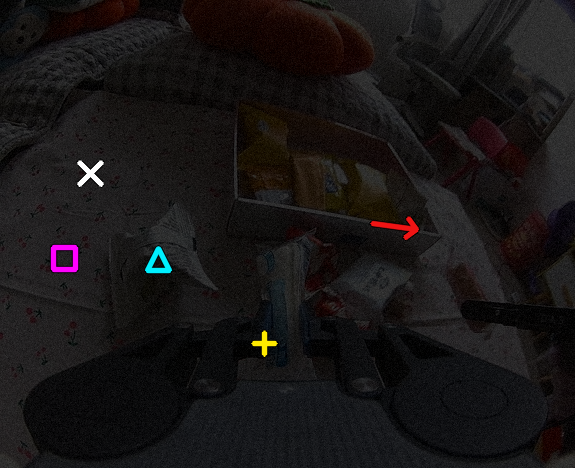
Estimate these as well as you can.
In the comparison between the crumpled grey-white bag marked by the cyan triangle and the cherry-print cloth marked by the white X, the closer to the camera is the crumpled grey-white bag.
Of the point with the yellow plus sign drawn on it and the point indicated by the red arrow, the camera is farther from the point indicated by the red arrow.
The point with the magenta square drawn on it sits 168mm from the camera.
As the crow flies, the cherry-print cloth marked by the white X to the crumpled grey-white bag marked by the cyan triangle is 169mm.
